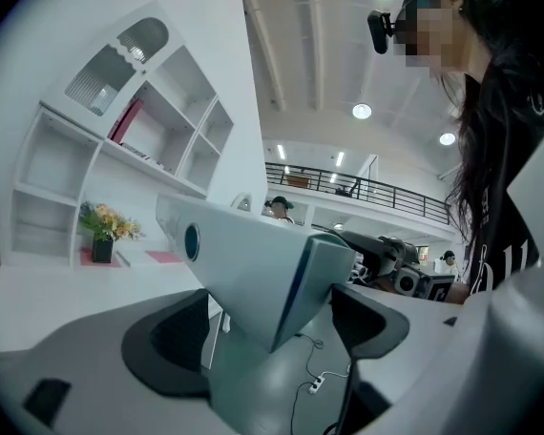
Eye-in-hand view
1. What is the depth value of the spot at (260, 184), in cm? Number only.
267.0
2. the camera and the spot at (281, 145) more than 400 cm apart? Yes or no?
yes
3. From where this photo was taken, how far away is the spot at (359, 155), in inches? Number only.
205.2
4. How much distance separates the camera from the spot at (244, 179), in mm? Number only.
2044
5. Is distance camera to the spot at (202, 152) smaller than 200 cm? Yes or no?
yes
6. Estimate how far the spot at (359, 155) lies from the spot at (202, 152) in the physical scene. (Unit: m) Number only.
6.250
